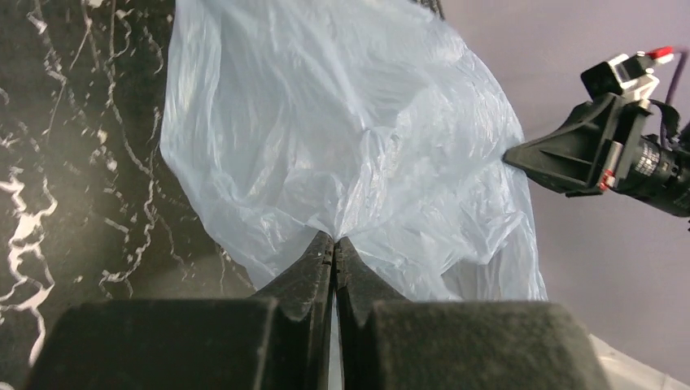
Query: the spot at <449, 347> or the spot at <91, 174> nearer to camera
(1) the spot at <449, 347>
(2) the spot at <91, 174>
Result: (1)
Query: what is the distance from camera to the spot at <578, 65> minus the distance to the spot at <158, 362>
(1) 20 centimeters
(2) 100 centimeters
(3) 59 centimeters
(4) 34 centimeters
Result: (3)
Query: Which of these is closer to the viewer: the spot at <587, 184> or the spot at <104, 132>?
(1) the spot at <104, 132>
(2) the spot at <587, 184>
Result: (1)
Query: How far would I have to move to get from the spot at <449, 347> to the spot at <60, 45> in a straight line?
(1) 45 centimeters
(2) 32 centimeters
Result: (2)
Query: Estimate the distance between the camera and the spot at <60, 45>.
(1) 15 centimeters
(2) 25 centimeters
Result: (2)
Query: How much is the distance from the spot at <104, 132> to the spot at <91, 174>?
(1) 3 centimeters
(2) 6 centimeters
Result: (1)
Query: From the spot at <158, 362>, how far is the spot at <578, 65>?
(1) 42 centimeters
(2) 77 centimeters
(3) 143 centimeters
Result: (2)
